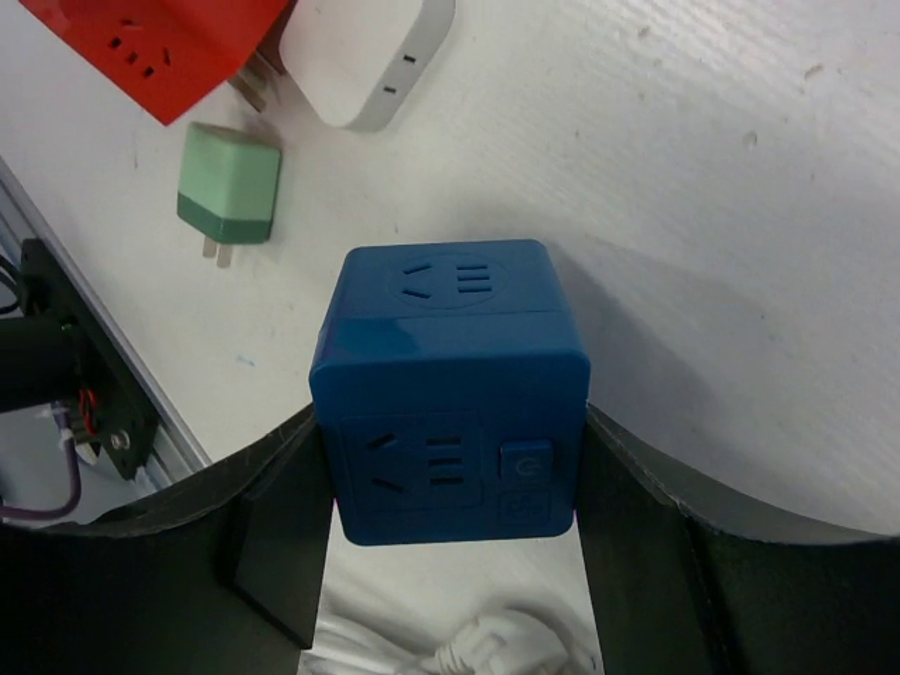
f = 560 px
After mirroring the image left-to-right, would the blue cube socket at pixel (452, 373) sit to the left or right of the plug at pixel (229, 169)?
left
Tap the blue cube socket at pixel (452, 373) on its side nearest the plug at pixel (229, 169). Does it scoot left or right as the camera sees it?
right
